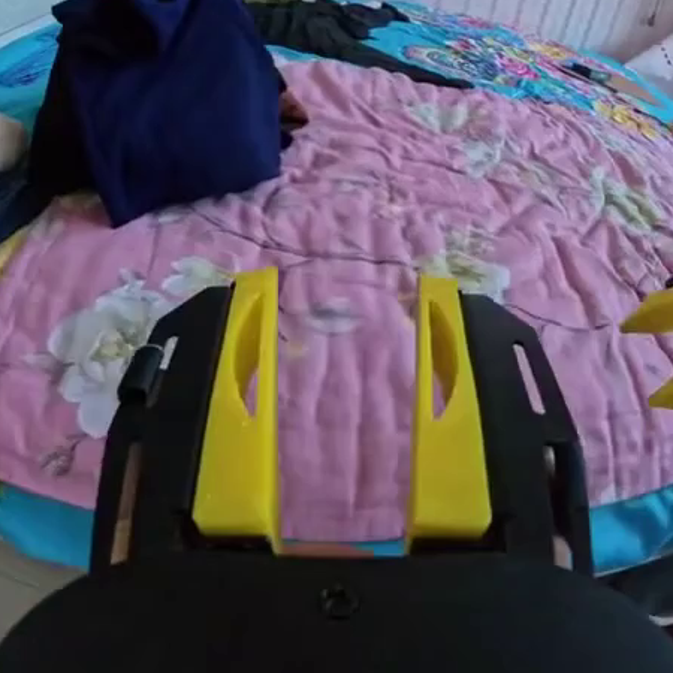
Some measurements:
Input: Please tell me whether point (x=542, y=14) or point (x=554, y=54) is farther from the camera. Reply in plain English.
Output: As for point (x=542, y=14) and point (x=554, y=54), the farther away is point (x=542, y=14).
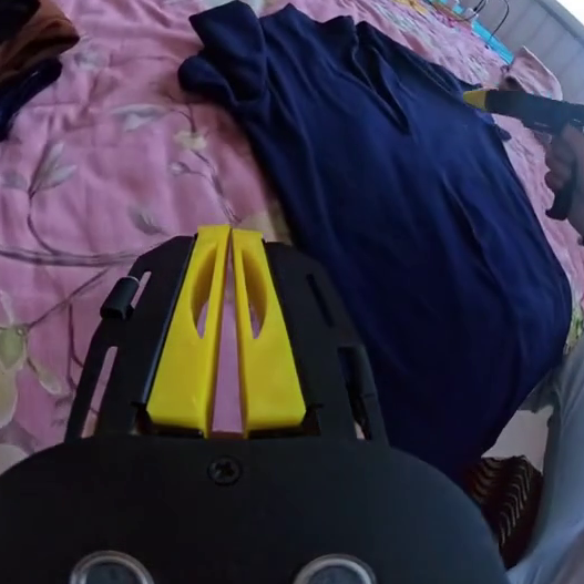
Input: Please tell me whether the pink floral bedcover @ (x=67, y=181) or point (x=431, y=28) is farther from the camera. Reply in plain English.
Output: As for the pink floral bedcover @ (x=67, y=181) and point (x=431, y=28), the farther away is point (x=431, y=28).
